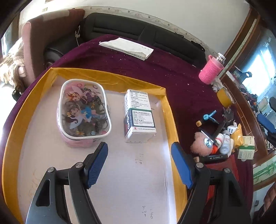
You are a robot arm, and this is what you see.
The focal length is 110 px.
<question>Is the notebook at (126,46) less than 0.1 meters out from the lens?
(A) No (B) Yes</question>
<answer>A</answer>
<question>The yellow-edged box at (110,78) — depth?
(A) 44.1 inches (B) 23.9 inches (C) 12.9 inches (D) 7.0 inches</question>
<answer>D</answer>
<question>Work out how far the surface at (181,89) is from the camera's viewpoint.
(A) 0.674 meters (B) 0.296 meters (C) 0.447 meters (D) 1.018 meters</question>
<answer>B</answer>
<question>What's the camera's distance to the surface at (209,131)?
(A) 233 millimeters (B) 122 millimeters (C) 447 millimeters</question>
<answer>A</answer>
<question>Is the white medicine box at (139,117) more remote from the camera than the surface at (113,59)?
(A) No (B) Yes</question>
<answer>A</answer>
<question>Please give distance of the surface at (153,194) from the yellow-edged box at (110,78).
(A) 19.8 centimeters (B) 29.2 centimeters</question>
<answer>A</answer>
